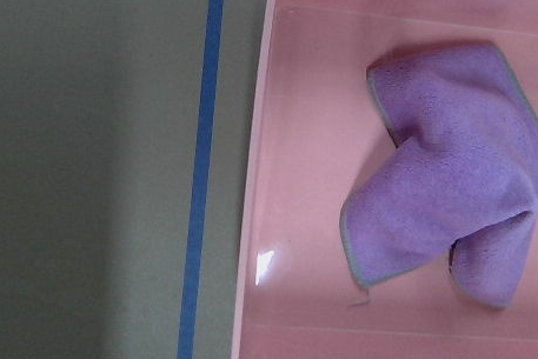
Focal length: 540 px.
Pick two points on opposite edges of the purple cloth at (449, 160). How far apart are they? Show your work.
True size: about 14.8 cm
Edges: (431, 259), (471, 45)
Apparent size = sqrt((471 - 431)^2 + (259 - 45)^2) = 218 px
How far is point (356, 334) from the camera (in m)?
0.380
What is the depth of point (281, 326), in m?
0.376
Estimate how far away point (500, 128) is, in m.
0.337
